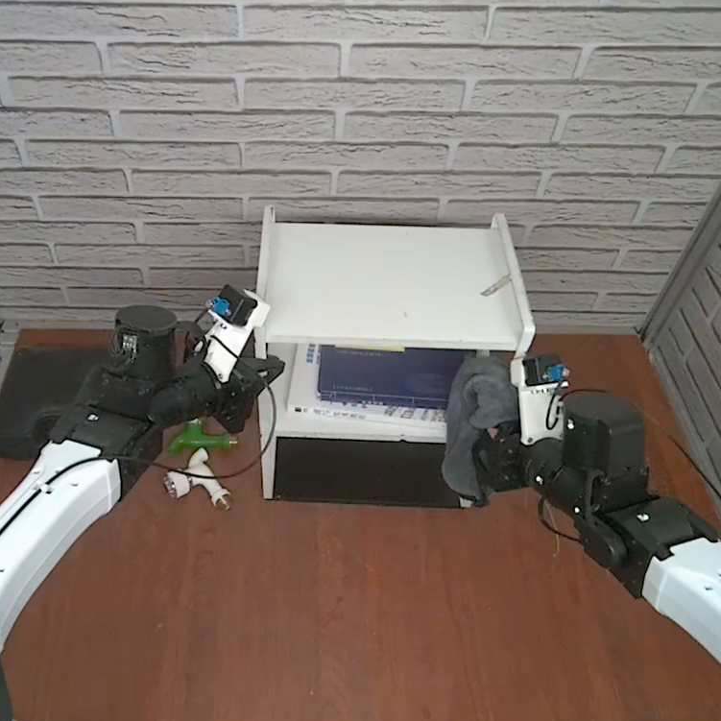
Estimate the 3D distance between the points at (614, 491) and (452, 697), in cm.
37.3
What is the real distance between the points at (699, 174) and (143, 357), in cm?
89.5
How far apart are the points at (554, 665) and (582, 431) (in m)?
0.401
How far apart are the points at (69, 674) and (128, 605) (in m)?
0.107
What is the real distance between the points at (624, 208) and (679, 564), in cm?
71.6
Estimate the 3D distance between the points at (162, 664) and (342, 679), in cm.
22.4
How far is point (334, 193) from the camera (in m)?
1.058
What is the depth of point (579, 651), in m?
0.881
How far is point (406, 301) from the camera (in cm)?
78.2
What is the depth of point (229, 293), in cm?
68.4
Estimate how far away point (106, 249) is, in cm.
114.0
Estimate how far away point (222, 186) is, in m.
1.046
